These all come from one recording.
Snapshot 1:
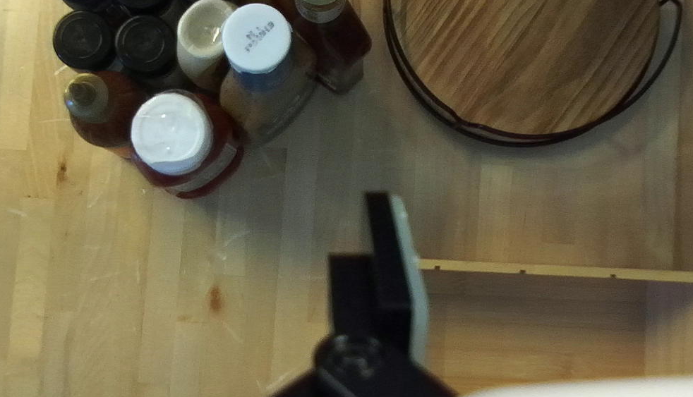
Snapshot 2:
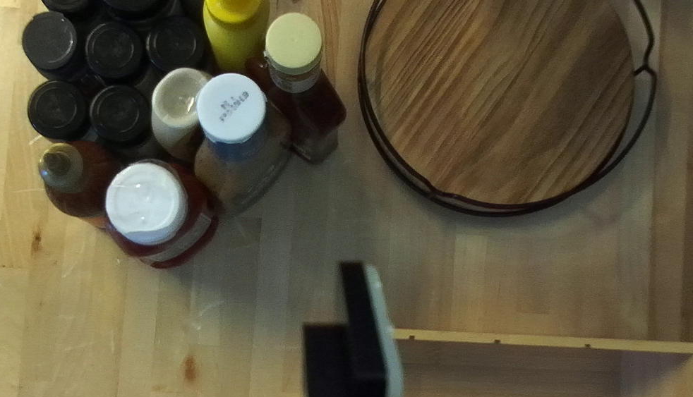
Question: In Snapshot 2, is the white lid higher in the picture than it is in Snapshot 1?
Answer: no

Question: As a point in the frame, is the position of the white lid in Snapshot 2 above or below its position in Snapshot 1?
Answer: below

